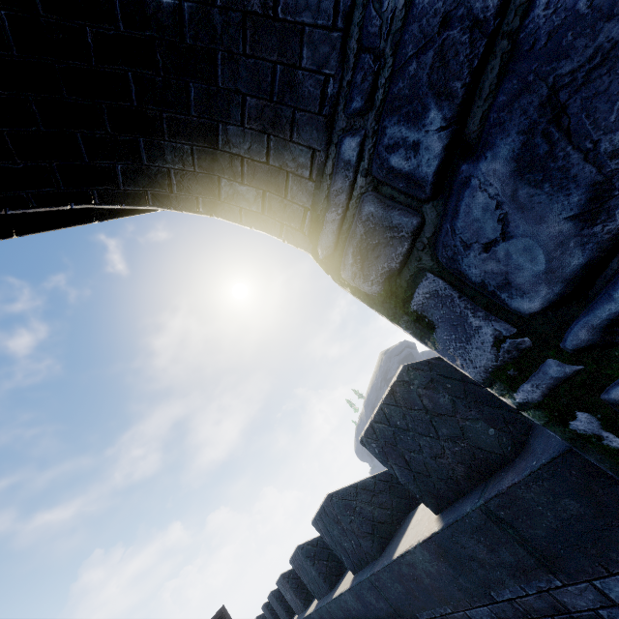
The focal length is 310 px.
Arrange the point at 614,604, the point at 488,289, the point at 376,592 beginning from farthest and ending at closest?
the point at 376,592, the point at 614,604, the point at 488,289

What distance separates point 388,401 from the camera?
9.32 feet

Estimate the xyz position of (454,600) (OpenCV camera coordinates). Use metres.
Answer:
(1.32, 2.66, 2.83)

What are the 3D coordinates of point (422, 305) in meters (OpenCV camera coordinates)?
(0.60, -0.02, 1.65)

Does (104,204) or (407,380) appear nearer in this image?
(104,204)

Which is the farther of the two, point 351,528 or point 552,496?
point 351,528

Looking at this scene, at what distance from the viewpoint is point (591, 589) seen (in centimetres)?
185

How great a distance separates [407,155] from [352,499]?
4665 millimetres

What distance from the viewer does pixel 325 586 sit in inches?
240

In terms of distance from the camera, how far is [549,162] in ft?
3.56

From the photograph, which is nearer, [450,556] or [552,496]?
[552,496]

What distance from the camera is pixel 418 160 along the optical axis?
1.38 meters

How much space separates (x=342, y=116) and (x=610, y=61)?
0.99m

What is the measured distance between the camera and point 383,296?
1804mm

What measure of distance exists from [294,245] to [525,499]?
7.17 ft

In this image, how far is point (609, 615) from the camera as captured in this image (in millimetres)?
1828

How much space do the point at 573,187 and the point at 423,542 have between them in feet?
10.2

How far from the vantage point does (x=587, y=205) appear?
106 centimetres

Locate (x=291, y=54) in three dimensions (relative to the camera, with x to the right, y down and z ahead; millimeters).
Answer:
(-91, -1300, 1579)

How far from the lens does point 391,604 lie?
376 centimetres

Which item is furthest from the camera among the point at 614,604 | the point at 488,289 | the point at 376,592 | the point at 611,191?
the point at 376,592

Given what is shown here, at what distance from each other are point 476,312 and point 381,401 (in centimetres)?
171

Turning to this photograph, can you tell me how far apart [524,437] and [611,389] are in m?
1.26
